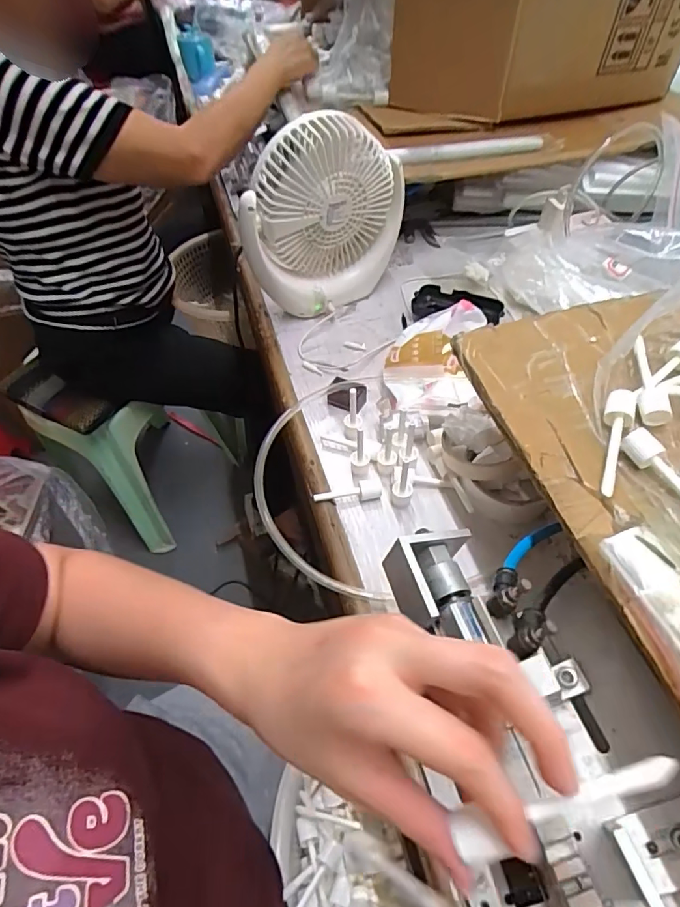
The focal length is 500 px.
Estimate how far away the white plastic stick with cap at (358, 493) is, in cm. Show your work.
Edges: (313, 495), (382, 489)
Physical size ≈ 6.7 cm
Size in the image = √((382 - 313)² + (495 - 489)²) = 69 px
Depth = focal length · physical size / size in the image = 500 · 6.7 / 69 = 48.6 cm
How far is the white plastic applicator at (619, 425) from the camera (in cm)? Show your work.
Edges: (622, 389), (608, 499)
Physical size ≈ 7.4 cm
Size in the image = √((622 - 608)² + (499 - 389)²) = 111 px
Depth = focal length · physical size / size in the image = 500 · 7.4 / 111 = 33.3 cm
